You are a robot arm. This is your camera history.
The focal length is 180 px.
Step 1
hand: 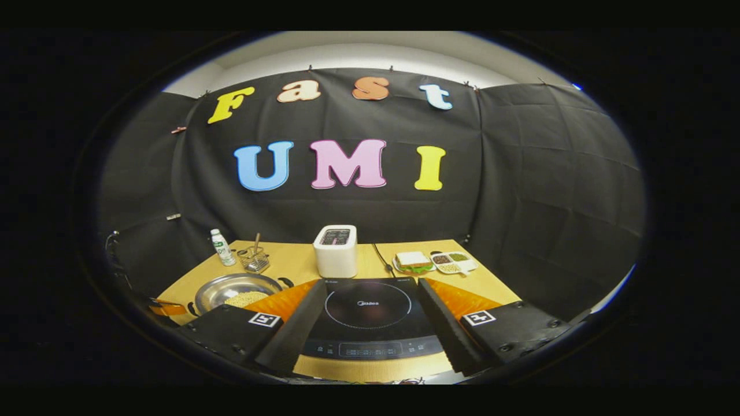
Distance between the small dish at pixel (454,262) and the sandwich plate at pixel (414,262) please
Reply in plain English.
Around 169 millimeters.
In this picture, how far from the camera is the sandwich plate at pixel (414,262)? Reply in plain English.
I'd estimate 539 millimeters.
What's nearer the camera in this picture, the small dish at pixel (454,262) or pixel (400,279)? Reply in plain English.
Pixel (400,279) is in front.
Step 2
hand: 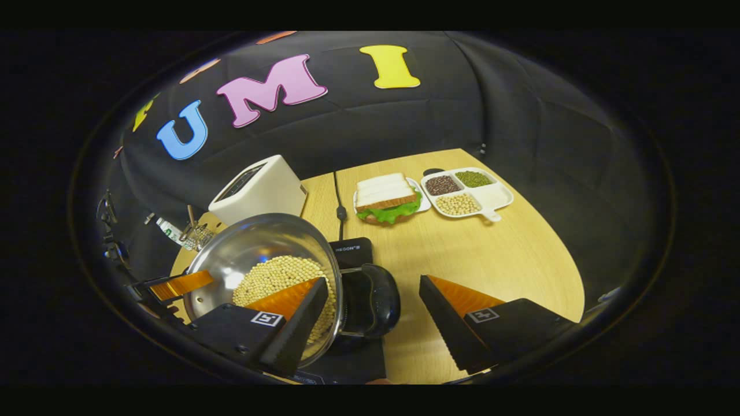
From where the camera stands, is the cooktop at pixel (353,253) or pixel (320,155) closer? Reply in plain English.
Should be the cooktop at pixel (353,253).
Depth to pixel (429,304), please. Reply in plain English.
Close to 111 millimeters.
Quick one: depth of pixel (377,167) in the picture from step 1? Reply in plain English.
It's about 773 millimeters away.
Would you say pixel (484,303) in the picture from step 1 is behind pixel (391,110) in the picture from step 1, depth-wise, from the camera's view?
No
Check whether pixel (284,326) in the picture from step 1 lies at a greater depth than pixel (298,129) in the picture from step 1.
No
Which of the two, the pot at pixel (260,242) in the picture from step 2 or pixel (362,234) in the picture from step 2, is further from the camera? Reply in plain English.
The more distant is pixel (362,234) in the picture from step 2.
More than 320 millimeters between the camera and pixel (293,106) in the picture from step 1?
Yes
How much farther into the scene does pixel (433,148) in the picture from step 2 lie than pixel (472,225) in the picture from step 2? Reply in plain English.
About 343 millimeters.
